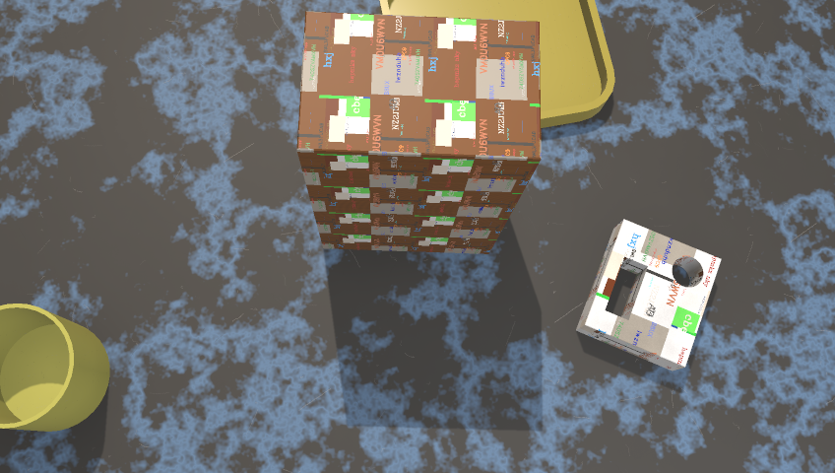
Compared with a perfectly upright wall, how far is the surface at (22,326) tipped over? 0 deg
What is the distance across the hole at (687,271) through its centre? 2.6 cm
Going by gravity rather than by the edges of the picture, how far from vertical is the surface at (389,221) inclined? 0 deg
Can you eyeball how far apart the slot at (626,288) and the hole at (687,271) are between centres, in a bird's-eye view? 5.3 cm
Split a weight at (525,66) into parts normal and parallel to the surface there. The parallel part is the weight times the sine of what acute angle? 0 deg
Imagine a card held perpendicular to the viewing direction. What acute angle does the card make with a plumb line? 75 deg
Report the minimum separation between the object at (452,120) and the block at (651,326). 9.0 cm
